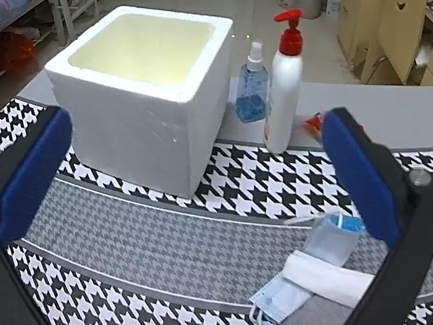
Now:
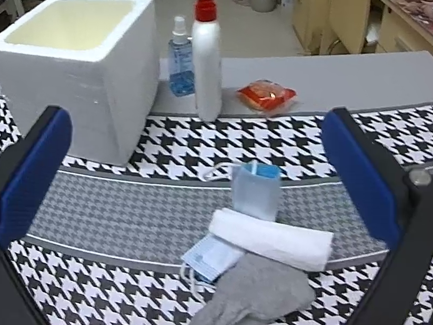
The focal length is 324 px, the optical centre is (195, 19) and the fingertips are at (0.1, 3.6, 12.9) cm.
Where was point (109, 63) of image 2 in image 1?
[194, 103]
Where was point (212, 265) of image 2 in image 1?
[280, 307]
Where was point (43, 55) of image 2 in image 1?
[120, 87]
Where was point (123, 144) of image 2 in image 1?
[195, 178]
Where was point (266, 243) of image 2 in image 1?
[334, 288]
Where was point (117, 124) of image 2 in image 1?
[192, 161]
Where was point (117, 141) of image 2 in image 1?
[190, 177]
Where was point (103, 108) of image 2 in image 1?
[183, 148]
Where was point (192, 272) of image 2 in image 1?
[261, 313]
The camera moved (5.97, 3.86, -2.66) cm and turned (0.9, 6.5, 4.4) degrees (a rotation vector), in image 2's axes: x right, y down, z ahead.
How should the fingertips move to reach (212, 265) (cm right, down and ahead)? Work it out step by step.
In image 1: (280, 307)
Lens distortion: too large to triangulate
Depth: about 22.8 cm
Right of the camera: about 1.5 cm
Down from the camera: about 22.1 cm
From the fingertips = (right, down, depth) - fingertips = (1.5, 22.1, 22.8) - (0.1, 3.6, 12.9) = (1.4, 18.5, 9.9) cm
Is that point where the fingertips would close? no
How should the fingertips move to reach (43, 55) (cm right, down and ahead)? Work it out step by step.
In image 1: (120, 87)
Lens distortion: large, but it has little effect on this depth
Without the rotation = (120, 87) rotated by (-0.9, -6.5, -4.4) degrees = (86, 102)
Parallax in y = 102 - 55 = 47 px
Pixels from centre = 102 - 19 = 83 px
Depth = (focal length * move down - pixels from centre * move ahead) / parallax = (324 * 3.86 - 83 * (-2.66)) / 47 = (1250.64 - (-220.78)) / 47 = 1471.42 / 47 = 31.3 cm
Right of the camera: about -16.1 cm
Down from the camera: about 3.8 cm
From the fingertips = (right, down, depth) - fingertips = (-16.1, 3.8, 31.3) - (0.1, 3.6, 12.9) = (-16.2, 0.2, 18.4) cm
Is that point where the fingertips would close? no
